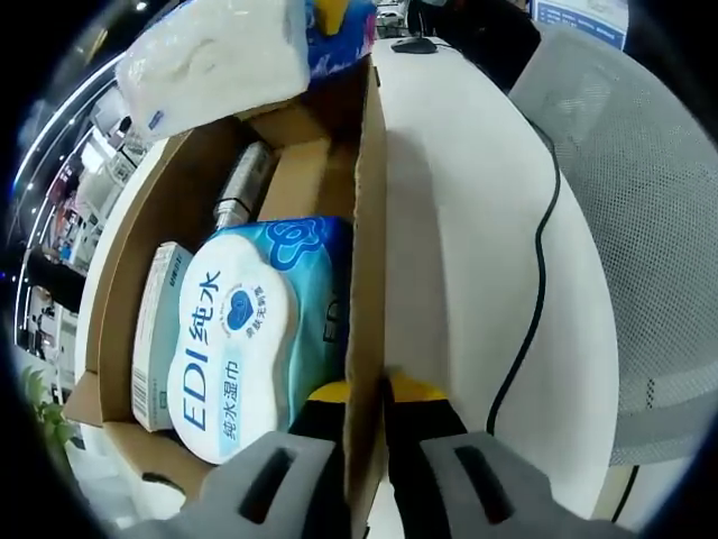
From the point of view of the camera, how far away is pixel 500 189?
0.155 metres

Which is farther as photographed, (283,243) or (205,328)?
(283,243)

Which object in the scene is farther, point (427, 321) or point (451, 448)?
point (427, 321)

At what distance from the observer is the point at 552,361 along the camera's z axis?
0.338 feet

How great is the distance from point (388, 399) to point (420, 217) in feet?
0.379

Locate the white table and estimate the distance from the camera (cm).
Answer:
(461, 224), 14.8 cm

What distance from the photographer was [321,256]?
0.096 metres

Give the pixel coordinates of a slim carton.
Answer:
[152,331]

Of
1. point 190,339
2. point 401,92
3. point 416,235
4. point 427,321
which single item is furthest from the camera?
point 401,92

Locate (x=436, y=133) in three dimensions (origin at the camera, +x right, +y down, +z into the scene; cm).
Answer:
(6.1, -13.3, 19.1)

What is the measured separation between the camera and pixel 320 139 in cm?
21.1

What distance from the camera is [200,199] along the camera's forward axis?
148mm

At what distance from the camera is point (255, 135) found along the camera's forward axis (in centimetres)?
19.5

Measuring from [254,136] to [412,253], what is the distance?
0.204 m

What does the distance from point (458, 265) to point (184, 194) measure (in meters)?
0.202

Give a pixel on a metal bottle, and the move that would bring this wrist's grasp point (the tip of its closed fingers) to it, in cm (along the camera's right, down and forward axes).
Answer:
(239, 185), offset (-10.8, -12.4, 4.2)

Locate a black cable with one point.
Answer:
[540,257]

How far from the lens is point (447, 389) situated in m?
0.111

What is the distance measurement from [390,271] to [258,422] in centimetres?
10.8

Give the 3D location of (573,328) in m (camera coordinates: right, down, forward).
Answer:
(0.127, 0.034, 0.107)

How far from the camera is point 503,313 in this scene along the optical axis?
12.1 cm
